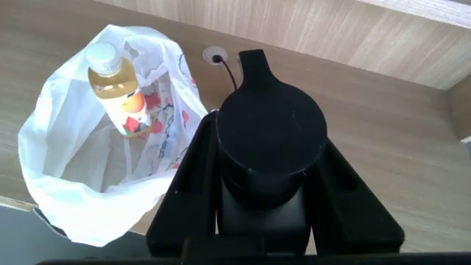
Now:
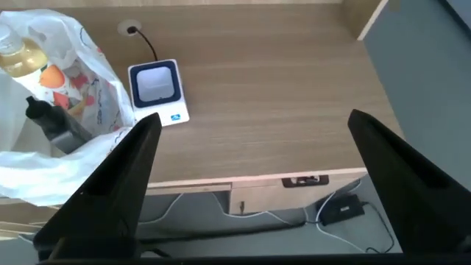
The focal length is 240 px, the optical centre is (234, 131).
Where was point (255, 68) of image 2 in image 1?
[338, 141]
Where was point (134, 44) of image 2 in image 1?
[216, 75]
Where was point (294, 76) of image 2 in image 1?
[380, 165]
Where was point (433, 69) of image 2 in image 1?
out of view
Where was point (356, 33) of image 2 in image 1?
[460, 133]
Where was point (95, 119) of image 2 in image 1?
[157, 151]
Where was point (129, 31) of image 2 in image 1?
[214, 59]
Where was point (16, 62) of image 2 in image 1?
[107, 85]
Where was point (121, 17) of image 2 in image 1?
[209, 42]
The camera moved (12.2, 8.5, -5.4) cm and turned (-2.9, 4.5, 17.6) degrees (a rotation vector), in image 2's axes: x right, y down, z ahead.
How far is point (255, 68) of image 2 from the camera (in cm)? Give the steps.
In image 1: (338, 141)
Lens distortion: small
With the camera's turn undone = (338, 141) rotated by (2.9, -4.5, -17.6) degrees = (313, 101)
Shift in x = 313 − 255 = 58 px
Pixels from centre = 313 − 234 = 79 px
Depth = (focal length × move right − pixels from centre × move ahead) ÷ shift = (240 × 12.2 − 79 × (-5.4)) ÷ 58 = (2928 − (-426.6)) ÷ 58 = 3354.6 ÷ 58 = 57.8 cm
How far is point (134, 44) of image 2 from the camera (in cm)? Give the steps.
In image 1: (216, 75)
Lens distortion: small
With the camera's turn undone = (216, 75) rotated by (2.9, -4.5, -17.6) degrees = (178, 73)
Shift in x = 178 − 134 = 44 px
Pixels from centre = 178 − 234 = -56 px
Depth = (focal length × move right − pixels from centre × move ahead) ÷ shift = (240 × 12.2 − (-56) × (-5.4)) ÷ 44 = (2928 − 302.4) ÷ 44 = 2625.6 ÷ 44 = 59.7 cm
